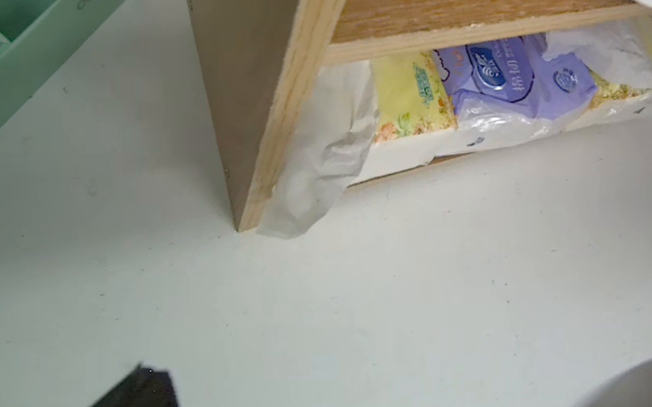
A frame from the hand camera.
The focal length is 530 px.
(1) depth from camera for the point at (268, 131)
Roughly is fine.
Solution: That's 177 mm.
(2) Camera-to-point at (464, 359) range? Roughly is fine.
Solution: Somewhere near 304 mm.
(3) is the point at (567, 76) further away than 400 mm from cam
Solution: no
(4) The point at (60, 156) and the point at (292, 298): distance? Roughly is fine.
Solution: Estimated: 132 mm.
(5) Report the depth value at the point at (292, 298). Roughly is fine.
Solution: It's 295 mm away.
